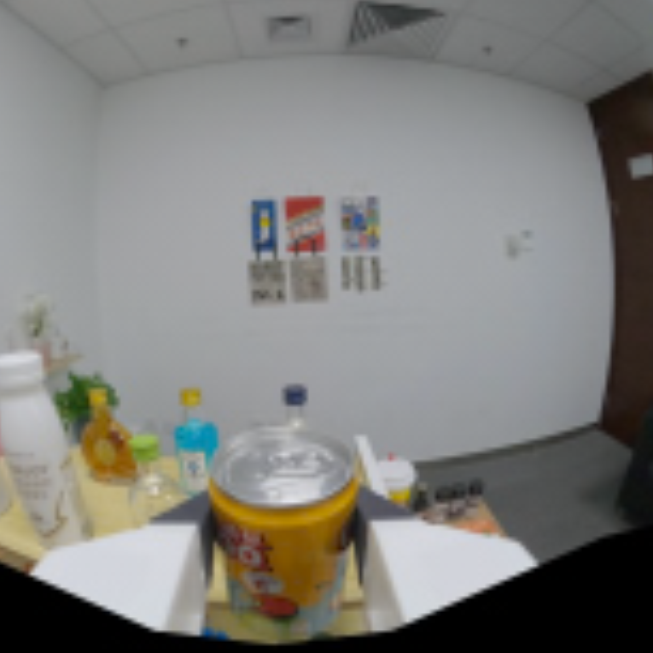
Camera-to-orange-amber bottle at pixel column 108, row 450 range? Tell me briefly.
Close to 0.29 m.

I'd like the distance from the camera to the tall white opaque bottle at pixel column 27, row 433. Tell me briefly.
The depth is 0.17 m.

is the surface at column 44, row 232 more distant from the lens than the surface at column 356, row 185
Return a boolean.
False

Camera-to-can at pixel column 283, row 544 range? Tell me briefly.
Around 0.10 m.

Estimate, in the real 3D scene, the distance from the surface at column 53, row 194 to the blue-capped bottle at pixel column 292, row 403. Tell me briefly.
About 1.82 m, straight-line.

The surface at column 347, row 399 or the blue-capped bottle at pixel column 292, row 403, which one's closer? Tell me briefly.
I'd say the blue-capped bottle at pixel column 292, row 403.

